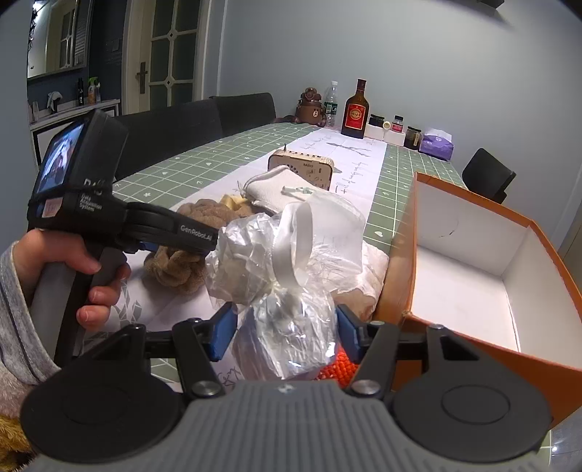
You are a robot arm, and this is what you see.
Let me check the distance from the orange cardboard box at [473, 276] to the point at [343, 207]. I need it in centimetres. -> 23.0
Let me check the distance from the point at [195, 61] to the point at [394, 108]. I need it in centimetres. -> 110.2
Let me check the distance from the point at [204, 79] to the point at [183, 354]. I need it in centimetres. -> 157.8
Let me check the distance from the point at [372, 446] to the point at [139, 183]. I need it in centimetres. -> 56.1
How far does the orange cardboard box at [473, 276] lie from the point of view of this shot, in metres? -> 0.339
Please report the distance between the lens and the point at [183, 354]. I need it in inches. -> 2.8
